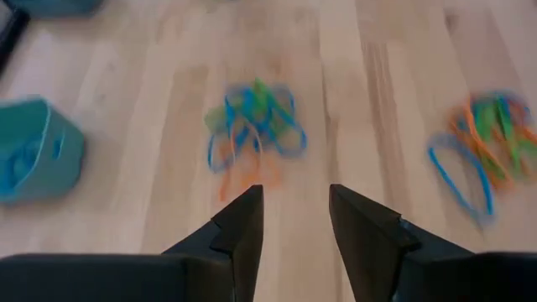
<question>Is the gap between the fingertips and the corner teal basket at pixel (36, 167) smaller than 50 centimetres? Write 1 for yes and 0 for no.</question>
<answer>1</answer>
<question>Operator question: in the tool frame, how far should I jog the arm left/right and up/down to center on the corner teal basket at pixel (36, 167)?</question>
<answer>23.8 centimetres left, 4.6 centimetres down</answer>
